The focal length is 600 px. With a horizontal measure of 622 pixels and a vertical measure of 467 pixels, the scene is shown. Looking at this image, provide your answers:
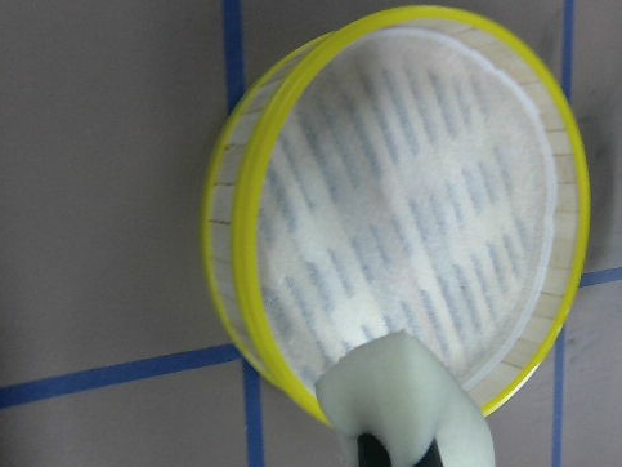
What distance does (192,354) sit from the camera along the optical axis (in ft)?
1.042

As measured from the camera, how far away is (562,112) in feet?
1.064

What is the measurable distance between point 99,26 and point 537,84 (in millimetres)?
222

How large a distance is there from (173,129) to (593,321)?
34.4 centimetres

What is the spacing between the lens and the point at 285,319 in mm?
308

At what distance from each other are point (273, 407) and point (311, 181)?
13.3 cm

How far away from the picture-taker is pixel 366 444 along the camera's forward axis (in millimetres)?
147

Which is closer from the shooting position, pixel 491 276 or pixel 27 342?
pixel 27 342

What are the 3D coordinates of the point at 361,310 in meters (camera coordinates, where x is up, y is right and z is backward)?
(-0.042, 0.028, -0.325)

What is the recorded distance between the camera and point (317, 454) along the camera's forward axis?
356 mm

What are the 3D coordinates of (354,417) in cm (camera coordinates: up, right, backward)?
(-4.7, 1.1, -15.2)

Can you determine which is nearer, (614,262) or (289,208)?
(289,208)

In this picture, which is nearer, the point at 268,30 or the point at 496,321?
the point at 268,30

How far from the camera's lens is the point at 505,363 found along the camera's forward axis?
34.6 centimetres

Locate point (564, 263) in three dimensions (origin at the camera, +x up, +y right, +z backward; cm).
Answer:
(-1.8, 15.3, -35.0)

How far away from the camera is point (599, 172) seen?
1.422 ft

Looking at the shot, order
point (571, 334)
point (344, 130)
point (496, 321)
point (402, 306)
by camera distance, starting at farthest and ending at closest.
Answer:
point (571, 334)
point (496, 321)
point (402, 306)
point (344, 130)

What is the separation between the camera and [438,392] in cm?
15.8

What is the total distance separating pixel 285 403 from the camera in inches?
13.54

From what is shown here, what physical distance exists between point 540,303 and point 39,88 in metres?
0.291

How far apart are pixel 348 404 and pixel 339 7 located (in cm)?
24.6

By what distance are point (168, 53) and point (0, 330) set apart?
15.1cm

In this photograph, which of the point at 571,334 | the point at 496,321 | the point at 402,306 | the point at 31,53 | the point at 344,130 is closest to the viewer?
the point at 31,53
